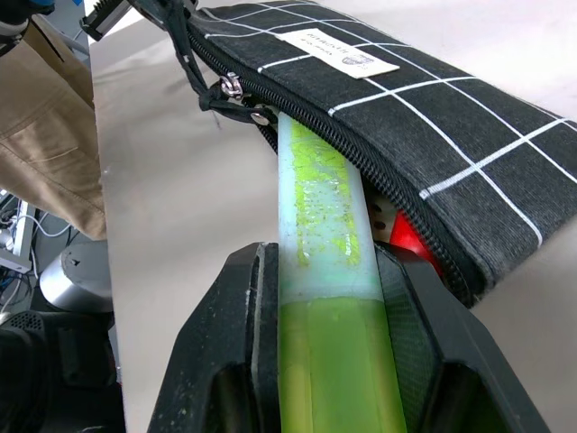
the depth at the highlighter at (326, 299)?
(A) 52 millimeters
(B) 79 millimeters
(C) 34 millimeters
B
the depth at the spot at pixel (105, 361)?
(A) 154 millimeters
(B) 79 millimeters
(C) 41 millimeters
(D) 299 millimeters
D
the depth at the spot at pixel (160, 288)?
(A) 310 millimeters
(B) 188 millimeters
B
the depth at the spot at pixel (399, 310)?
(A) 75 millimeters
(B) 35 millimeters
A
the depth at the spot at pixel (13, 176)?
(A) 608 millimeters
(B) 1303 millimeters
A
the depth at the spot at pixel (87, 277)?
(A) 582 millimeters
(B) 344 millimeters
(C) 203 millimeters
B
